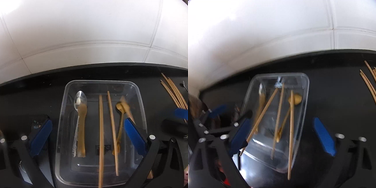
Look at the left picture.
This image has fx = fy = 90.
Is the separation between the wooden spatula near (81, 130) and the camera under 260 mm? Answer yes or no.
yes
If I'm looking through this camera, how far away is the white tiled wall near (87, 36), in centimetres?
21.8 cm
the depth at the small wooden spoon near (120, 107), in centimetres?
24.1 cm
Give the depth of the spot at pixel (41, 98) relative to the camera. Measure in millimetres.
247 mm
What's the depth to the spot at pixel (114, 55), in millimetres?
288 mm
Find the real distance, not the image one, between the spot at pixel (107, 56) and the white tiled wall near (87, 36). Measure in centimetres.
9.9 cm
